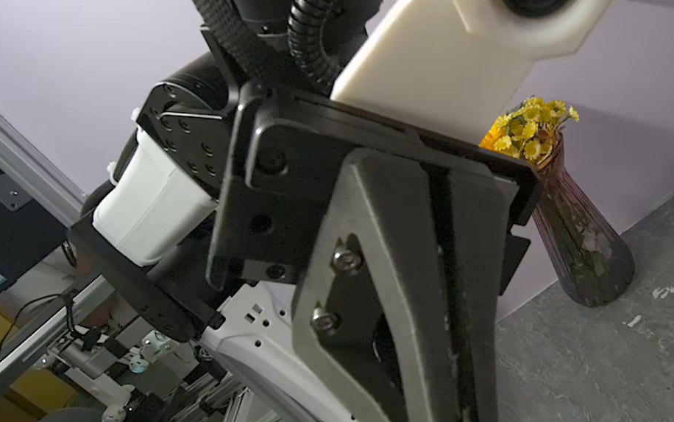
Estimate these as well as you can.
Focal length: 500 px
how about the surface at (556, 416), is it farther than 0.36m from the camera Yes.
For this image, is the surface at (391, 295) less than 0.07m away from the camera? No.
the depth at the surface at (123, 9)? Depth: 0.696m.
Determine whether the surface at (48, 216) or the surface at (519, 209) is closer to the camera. The surface at (519, 209) sits closer.
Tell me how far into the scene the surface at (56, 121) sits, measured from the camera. It's about 0.749m away.
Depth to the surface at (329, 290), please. About 0.131m from the camera.
